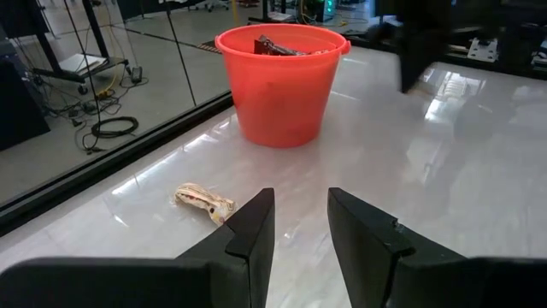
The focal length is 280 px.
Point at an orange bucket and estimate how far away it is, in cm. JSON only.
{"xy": [279, 85], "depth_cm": 30.0}
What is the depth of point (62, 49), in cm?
278.2
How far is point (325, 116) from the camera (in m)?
0.440
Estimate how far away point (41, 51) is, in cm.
253.0
